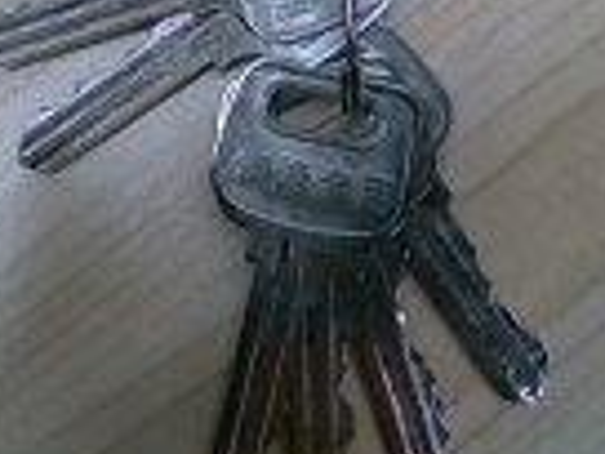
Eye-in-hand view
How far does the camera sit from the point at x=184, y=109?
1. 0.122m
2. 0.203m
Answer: 1
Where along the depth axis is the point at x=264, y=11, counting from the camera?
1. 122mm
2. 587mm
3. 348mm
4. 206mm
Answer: 1
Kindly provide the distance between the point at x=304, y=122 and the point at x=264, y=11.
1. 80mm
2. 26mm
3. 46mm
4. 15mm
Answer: 4
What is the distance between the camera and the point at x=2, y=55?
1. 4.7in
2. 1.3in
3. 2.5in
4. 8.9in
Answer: 1
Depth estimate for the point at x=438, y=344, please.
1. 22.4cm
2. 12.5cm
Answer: 2
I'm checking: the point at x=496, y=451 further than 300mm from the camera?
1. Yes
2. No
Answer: 2
